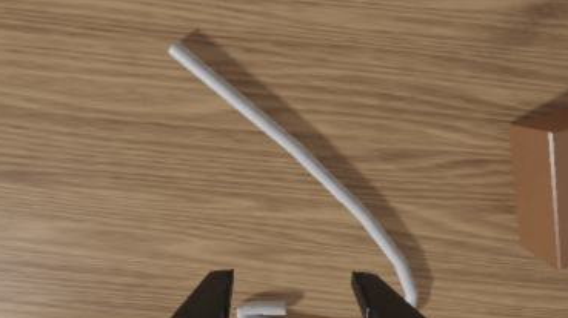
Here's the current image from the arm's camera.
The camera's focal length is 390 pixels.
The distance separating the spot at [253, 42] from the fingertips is 9.9 centimeters.
